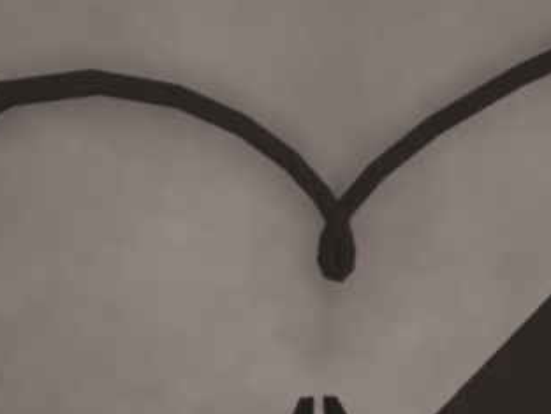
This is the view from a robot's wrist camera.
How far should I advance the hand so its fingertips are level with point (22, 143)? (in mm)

8 millimeters

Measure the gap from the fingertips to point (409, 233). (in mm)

69 millimeters

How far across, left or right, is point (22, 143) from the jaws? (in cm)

9.1 centimeters left

